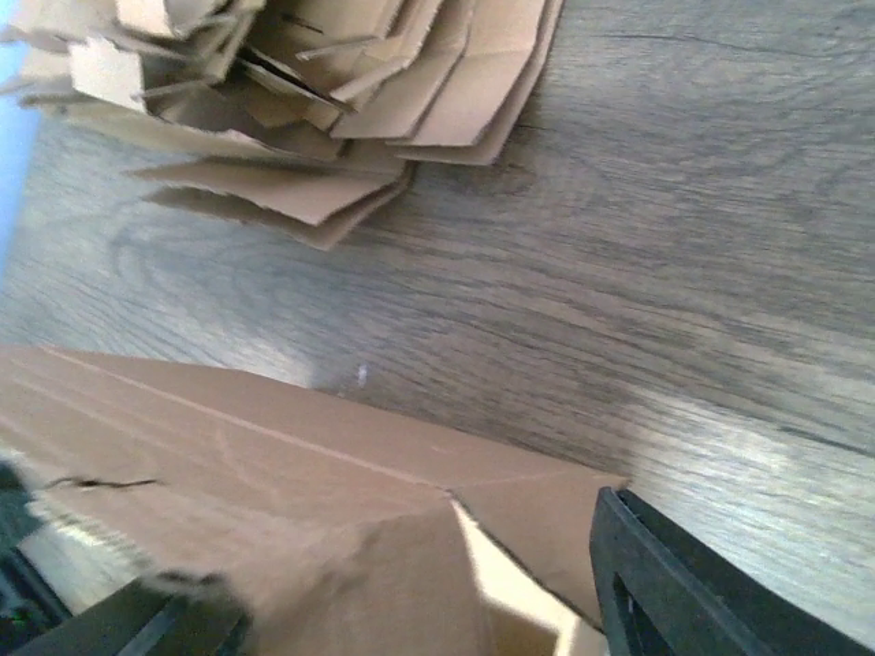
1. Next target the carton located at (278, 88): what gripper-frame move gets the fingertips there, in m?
left 0.091 m, up 0.068 m and forward 0.246 m
